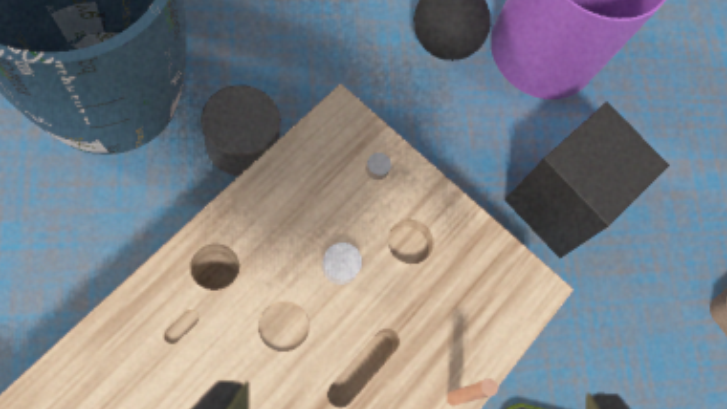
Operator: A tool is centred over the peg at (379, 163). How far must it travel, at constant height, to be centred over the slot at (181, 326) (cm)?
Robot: 10.2
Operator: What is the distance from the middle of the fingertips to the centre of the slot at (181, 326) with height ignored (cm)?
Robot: 7.6
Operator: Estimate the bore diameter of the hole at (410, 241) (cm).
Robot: 2.0
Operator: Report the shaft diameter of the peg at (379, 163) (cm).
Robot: 1.0
